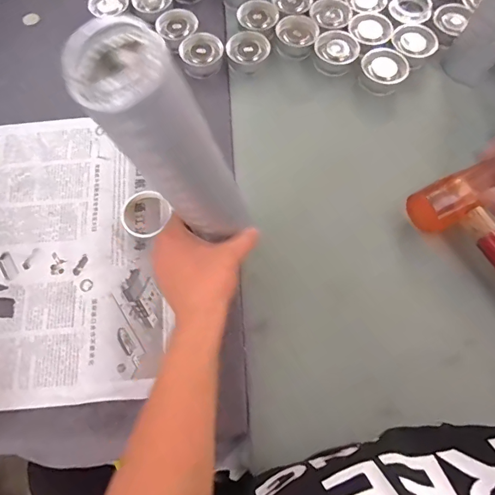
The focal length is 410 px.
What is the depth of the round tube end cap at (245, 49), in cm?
64.6
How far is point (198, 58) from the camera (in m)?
0.623
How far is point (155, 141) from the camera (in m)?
0.306
